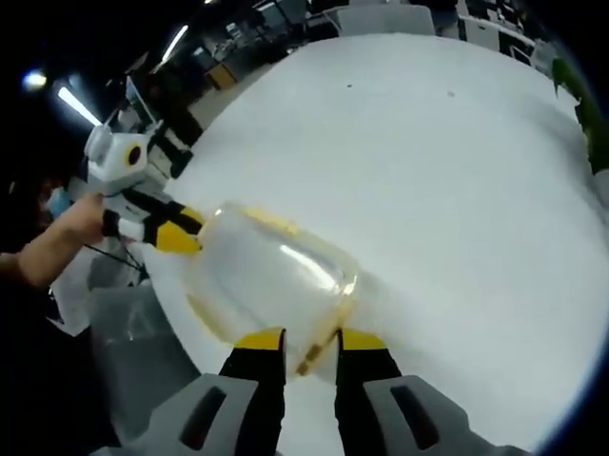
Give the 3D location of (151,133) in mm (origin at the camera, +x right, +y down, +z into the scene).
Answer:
(-541, -351, 482)

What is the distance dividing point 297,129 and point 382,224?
0.25 m

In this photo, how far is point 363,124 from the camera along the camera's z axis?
0.923 ft

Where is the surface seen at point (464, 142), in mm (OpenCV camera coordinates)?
(220, -127, 196)

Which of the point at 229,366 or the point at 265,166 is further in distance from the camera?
the point at 265,166

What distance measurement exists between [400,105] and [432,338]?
34.5cm

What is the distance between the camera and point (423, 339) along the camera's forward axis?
14.5cm

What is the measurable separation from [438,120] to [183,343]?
54.8 centimetres

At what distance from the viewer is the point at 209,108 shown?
3.18 meters

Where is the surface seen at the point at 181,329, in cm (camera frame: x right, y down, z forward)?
(-21.6, 16.4, 27.0)

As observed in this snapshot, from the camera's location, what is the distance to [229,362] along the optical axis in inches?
2.59

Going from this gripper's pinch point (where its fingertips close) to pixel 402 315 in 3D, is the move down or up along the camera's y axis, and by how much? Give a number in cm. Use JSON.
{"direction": "down", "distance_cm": 2.2}

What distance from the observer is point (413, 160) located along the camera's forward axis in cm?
22.1

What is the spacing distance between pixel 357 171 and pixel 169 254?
0.40m

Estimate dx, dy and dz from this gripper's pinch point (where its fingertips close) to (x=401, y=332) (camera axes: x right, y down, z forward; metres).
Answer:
(0.076, 0.037, 0.030)

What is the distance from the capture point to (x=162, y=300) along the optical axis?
0.32 meters

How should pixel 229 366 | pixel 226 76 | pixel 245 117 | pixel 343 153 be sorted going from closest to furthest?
pixel 229 366, pixel 343 153, pixel 245 117, pixel 226 76

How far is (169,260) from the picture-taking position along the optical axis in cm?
35.6

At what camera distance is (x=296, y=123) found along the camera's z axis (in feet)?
1.16

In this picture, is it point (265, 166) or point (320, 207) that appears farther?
point (265, 166)

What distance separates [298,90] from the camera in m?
0.43

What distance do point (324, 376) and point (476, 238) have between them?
21.1 centimetres

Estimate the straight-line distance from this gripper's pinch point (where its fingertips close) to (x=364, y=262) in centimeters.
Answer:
9.1

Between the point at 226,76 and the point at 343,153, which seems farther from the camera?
the point at 226,76

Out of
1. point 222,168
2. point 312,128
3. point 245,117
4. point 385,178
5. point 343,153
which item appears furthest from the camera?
point 245,117

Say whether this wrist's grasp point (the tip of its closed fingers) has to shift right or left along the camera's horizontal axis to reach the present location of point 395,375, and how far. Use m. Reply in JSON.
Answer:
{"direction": "right", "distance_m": 0.024}

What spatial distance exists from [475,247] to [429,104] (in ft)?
0.84
